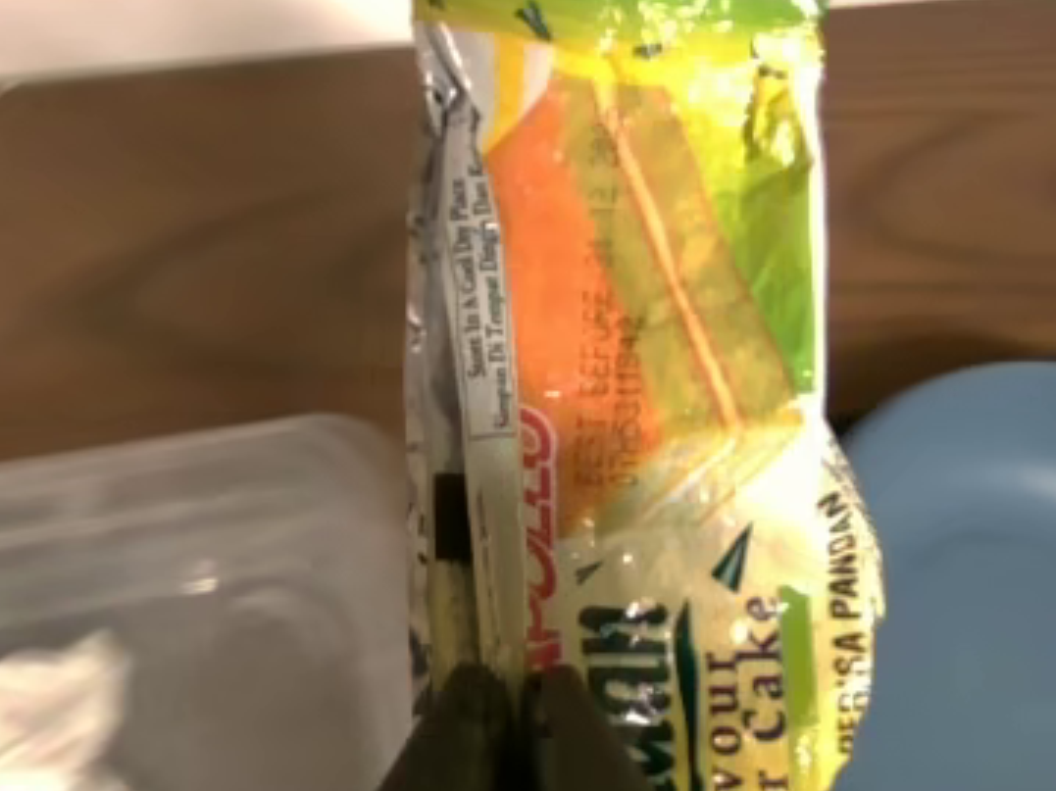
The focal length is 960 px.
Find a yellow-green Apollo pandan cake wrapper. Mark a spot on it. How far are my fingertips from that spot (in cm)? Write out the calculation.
Where the fingertips would meet: pixel (497, 714), depth ≈ 9.5 cm
Yellow-green Apollo pandan cake wrapper: pixel (613, 371), depth ≈ 10.7 cm
Ahead = object depth - fingertip depth = 10.7 - 9.5 = 1.2 cm
Right of the fingertips ≈ 1.3 cm
Down from the fingertips ≈ -3.4 cm
Straight-line distance = √(ahead² + right² + down²) = √(1.2² + 1.3² + (-3.4)²) = 3.8 cm
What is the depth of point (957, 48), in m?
0.424
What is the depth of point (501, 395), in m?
0.105
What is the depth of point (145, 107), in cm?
35.5
